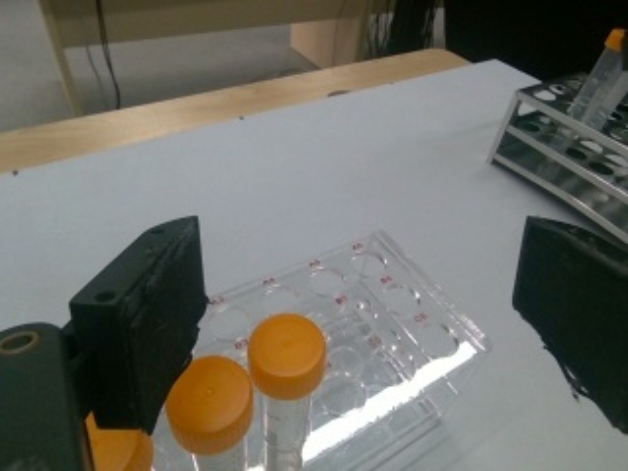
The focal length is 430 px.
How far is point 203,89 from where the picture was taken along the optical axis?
1907 millimetres

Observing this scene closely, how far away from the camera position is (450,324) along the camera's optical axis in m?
0.182

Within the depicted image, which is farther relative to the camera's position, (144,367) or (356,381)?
(356,381)

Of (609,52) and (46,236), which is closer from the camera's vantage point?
(46,236)

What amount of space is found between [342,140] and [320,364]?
32.8cm

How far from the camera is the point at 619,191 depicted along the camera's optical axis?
0.314 meters

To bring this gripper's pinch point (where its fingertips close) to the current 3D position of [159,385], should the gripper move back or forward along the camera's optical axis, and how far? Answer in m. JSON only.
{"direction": "back", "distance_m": 0.037}

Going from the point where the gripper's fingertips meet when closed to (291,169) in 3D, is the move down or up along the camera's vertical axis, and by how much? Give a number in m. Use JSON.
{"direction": "up", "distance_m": 0.059}

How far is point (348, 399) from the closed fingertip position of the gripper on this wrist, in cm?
7.5

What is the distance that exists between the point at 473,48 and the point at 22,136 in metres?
1.359

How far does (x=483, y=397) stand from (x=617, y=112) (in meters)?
0.266

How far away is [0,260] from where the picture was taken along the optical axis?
27.4 cm

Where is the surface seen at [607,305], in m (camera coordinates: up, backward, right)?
(-0.012, -0.073, 0.051)

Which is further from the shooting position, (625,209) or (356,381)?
(625,209)

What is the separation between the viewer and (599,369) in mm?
75

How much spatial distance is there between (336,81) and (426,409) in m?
0.439

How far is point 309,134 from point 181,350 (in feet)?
1.146

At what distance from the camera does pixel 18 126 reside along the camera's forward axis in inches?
63.35

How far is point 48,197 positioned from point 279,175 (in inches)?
7.01

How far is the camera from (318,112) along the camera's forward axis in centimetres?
44.7

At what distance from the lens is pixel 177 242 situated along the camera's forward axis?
83 mm

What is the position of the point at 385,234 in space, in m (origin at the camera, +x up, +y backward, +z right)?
(0.001, -0.215, 0.036)

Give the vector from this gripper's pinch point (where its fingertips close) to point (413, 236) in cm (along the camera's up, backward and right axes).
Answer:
(0.1, -21.3, 6.5)

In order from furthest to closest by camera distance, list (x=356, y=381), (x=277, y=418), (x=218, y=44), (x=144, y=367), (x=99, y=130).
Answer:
(x=218, y=44), (x=99, y=130), (x=356, y=381), (x=277, y=418), (x=144, y=367)

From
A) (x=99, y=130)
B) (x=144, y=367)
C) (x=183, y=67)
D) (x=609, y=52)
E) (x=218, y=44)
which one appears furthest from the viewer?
(x=218, y=44)

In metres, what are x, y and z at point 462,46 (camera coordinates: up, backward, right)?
(0.636, -1.422, 0.497)

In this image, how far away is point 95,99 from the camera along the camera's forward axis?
59.52 inches
